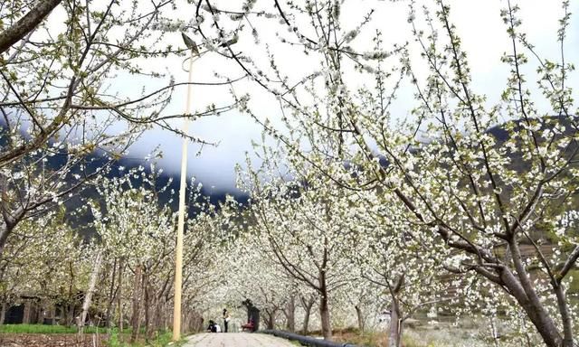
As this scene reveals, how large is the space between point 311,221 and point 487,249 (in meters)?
8.20

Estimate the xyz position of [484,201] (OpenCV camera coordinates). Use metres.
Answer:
(2.57, 0.38, 6.07)

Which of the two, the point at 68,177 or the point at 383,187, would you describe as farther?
the point at 68,177

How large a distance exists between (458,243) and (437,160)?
1.06m

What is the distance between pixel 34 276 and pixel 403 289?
21454 millimetres

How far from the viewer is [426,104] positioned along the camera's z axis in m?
4.87

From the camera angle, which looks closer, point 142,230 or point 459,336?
point 142,230

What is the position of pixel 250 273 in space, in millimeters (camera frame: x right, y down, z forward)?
(-3244, 8241, 37938)

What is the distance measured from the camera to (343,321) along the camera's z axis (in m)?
42.5

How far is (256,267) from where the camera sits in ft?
120

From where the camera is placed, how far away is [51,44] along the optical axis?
339 cm

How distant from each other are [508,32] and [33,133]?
15.4 ft

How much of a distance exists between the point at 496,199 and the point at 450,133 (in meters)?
0.91

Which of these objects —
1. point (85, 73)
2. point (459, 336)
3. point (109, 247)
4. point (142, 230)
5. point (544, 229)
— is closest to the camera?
point (85, 73)

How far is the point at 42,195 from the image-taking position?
6379mm

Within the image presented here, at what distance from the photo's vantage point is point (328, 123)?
9.45 metres

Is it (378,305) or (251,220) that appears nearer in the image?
(251,220)

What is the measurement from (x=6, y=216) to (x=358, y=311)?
23992mm

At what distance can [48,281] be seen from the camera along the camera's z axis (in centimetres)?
2930

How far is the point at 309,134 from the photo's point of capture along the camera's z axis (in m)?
10.1

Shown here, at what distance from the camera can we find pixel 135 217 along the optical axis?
15508 mm

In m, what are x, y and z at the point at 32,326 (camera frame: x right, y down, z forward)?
(-16.86, 10.04, 30.14)

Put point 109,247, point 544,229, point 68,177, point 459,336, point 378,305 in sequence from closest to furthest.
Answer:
point 544,229 < point 68,177 < point 109,247 < point 459,336 < point 378,305
